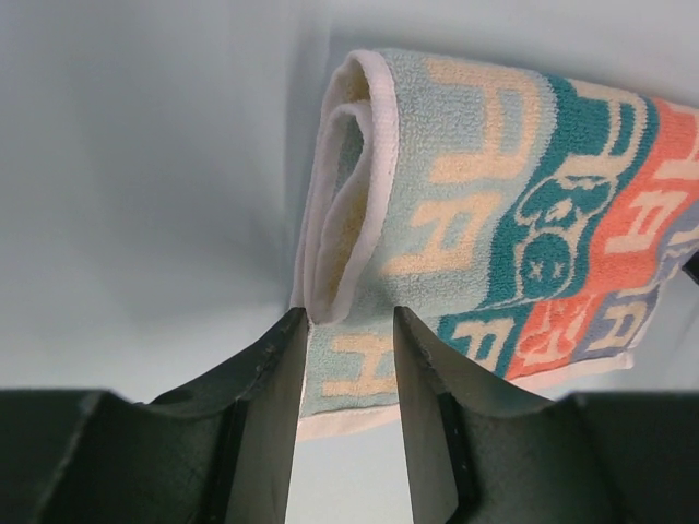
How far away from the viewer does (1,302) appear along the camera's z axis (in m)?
0.115

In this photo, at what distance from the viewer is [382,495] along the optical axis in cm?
25.9

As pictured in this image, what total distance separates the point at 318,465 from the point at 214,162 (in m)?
0.162

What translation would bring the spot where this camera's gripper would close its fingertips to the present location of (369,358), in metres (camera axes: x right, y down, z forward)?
(0.009, 0.022, 0.033)

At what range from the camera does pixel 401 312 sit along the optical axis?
0.136 metres

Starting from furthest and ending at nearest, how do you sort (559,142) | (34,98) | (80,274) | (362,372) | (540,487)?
(362,372)
(559,142)
(80,274)
(34,98)
(540,487)

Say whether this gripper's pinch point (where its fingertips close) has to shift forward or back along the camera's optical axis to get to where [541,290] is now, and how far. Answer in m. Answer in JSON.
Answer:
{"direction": "forward", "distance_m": 0.040}

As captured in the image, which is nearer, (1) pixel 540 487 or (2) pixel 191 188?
(1) pixel 540 487

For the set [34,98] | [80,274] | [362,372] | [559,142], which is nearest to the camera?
[34,98]

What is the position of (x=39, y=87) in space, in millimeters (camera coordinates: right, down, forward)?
(-72, -41, 97)

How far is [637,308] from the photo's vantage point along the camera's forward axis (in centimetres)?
26.9

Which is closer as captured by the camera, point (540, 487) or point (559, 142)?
point (540, 487)

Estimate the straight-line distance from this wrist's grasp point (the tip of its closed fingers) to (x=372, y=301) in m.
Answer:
0.010

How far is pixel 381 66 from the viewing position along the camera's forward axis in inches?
4.25

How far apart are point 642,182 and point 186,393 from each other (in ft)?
0.638

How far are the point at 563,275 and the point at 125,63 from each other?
18.2 cm

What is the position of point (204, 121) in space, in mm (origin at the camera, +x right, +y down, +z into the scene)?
(-40, -39, 116)

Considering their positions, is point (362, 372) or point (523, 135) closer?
point (523, 135)

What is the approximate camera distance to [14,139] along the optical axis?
0.099 m

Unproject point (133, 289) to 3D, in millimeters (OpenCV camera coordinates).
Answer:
(-67, 7, 130)

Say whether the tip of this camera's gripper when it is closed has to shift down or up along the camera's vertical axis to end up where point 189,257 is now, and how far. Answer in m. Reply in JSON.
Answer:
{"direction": "up", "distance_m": 0.020}

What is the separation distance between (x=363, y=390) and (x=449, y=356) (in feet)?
0.331

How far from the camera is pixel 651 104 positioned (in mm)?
164

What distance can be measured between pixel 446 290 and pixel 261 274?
0.068 meters

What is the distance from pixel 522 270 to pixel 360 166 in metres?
0.095

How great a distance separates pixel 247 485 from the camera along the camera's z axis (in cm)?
6.9

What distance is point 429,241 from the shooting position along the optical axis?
14.5 cm
